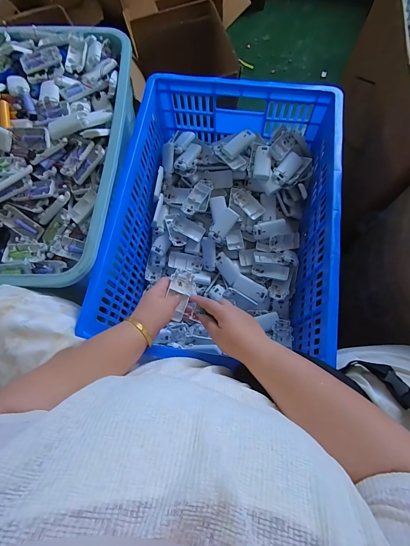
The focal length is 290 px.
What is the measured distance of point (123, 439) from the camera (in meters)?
0.251

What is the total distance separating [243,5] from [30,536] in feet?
4.413

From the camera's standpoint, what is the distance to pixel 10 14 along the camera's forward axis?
3.310ft

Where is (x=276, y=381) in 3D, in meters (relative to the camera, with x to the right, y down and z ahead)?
(0.100, 0.151, 0.405)

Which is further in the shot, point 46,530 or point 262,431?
point 262,431

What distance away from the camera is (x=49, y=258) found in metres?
0.633

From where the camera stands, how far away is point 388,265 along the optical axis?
55.2 cm

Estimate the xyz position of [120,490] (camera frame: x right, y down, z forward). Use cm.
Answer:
(-6.3, 16.2, 21.5)

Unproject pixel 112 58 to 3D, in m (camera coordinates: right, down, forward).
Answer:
(-0.221, -0.514, 0.704)

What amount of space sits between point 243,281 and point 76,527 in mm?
621

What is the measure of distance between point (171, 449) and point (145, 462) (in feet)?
0.080

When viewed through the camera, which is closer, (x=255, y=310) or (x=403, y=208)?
(x=403, y=208)

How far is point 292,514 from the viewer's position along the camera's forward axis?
0.724 feet

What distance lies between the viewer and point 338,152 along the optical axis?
1.973ft

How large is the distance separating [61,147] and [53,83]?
0.533 ft

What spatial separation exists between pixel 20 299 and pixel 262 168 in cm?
60.5

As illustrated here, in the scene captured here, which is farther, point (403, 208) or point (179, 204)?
point (179, 204)

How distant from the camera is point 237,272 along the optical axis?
77.7cm

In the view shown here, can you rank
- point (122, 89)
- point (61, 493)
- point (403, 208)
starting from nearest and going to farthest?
1. point (61, 493)
2. point (403, 208)
3. point (122, 89)

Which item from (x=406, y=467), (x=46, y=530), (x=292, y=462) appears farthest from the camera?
(x=406, y=467)

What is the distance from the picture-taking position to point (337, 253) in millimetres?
540

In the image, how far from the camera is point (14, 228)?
636 mm

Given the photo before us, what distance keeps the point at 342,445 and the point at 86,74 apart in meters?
0.865
